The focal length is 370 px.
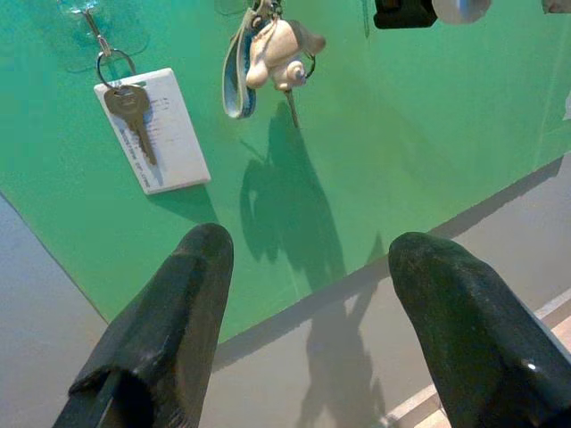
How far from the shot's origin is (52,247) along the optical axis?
261mm

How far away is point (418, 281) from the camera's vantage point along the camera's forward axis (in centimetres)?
8.6

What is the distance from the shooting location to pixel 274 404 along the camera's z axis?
514mm

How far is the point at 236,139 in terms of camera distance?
0.281 meters

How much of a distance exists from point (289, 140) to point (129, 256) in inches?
6.23

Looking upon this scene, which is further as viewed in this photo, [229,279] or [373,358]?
[373,358]

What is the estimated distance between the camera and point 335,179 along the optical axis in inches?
13.57

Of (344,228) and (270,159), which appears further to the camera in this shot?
(344,228)

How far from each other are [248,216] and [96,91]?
0.148 meters

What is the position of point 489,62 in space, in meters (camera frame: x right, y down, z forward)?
(0.205, -0.152, 0.368)

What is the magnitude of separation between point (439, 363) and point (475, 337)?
15mm

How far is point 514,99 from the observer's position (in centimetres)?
41.2

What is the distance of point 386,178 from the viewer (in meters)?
0.376

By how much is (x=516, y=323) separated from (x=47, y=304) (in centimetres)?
32.7

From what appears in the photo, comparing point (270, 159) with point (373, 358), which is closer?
point (270, 159)

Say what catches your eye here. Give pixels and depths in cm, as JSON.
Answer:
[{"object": "tagged key", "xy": [147, 119], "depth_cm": 23.5}]

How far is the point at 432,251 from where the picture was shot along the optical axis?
0.086 metres

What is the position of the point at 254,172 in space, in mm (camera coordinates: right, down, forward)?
(-27, -33, 302)
